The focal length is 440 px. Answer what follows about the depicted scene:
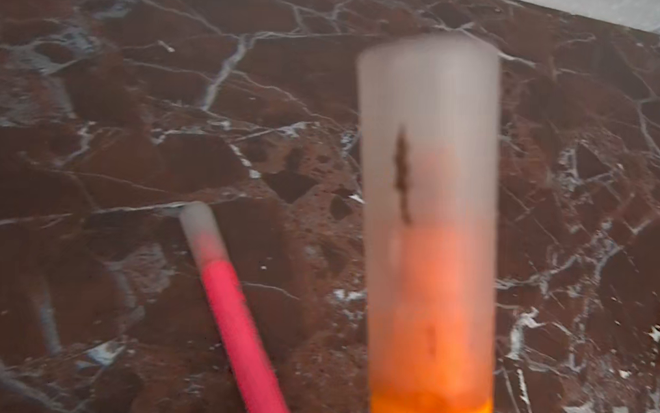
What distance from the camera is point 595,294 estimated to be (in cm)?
27.3

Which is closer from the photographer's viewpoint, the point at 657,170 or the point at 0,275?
the point at 0,275

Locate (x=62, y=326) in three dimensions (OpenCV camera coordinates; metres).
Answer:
(-0.113, 0.051, 0.218)

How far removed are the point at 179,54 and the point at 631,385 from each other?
0.362m

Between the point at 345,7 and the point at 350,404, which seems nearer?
the point at 350,404

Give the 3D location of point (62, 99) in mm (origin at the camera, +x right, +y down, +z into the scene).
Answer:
(-143, -52, 298)

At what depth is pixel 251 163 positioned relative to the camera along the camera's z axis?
29.3 centimetres

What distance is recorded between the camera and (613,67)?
18.58 inches

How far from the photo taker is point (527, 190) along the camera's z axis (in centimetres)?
32.4

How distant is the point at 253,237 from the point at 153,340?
70 mm

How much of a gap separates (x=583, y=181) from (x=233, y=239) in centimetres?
28.2

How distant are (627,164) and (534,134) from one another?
102mm

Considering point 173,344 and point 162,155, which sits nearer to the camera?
point 173,344

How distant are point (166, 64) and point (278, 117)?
0.248ft

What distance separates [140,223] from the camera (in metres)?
0.256

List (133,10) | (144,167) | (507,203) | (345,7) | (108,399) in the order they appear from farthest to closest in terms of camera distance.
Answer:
(345,7)
(133,10)
(507,203)
(144,167)
(108,399)

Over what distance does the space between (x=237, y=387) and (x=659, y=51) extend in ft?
2.081

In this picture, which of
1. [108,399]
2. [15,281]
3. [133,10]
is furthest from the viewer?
[133,10]

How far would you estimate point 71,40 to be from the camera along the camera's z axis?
1.076ft

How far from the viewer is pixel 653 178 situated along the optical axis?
366mm

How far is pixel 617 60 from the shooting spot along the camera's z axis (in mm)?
485

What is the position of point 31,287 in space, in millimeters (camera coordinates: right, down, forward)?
(-128, 36, 228)

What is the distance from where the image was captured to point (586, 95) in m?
0.425
